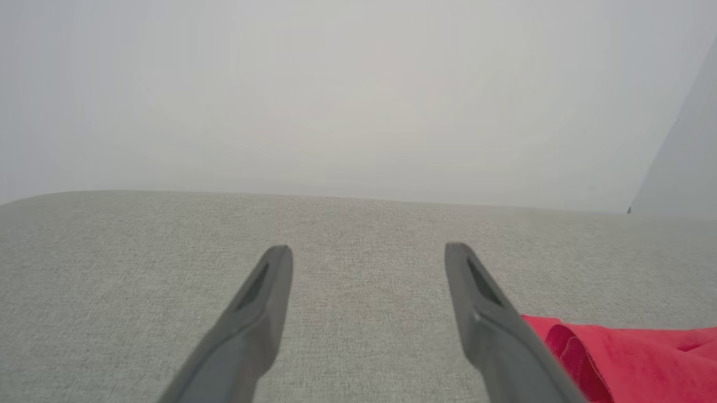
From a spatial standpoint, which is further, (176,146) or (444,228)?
(176,146)

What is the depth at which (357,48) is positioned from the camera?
1.795 feet

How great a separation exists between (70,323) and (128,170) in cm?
40.9

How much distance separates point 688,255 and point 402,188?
0.397m

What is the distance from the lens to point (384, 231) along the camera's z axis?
1.248 ft

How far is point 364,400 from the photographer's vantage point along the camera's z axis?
0.225 metres

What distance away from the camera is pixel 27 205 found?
0.416m

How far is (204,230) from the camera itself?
1.209ft

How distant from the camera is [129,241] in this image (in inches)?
13.63

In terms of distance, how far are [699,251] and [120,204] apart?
63.2 cm

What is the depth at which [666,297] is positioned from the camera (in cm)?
32.2

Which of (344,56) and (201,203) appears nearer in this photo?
(201,203)

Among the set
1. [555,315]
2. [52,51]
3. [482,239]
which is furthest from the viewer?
[52,51]

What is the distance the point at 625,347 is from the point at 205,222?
0.348m

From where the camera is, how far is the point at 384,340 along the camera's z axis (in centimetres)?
26.1

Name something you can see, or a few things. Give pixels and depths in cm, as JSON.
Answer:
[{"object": "garment", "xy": [697, 390], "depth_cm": 18.7}]

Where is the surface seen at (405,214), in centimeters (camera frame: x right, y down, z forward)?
(5.2, 1.4, 42.0)

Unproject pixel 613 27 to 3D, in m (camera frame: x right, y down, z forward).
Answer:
(0.389, -0.266, 0.556)
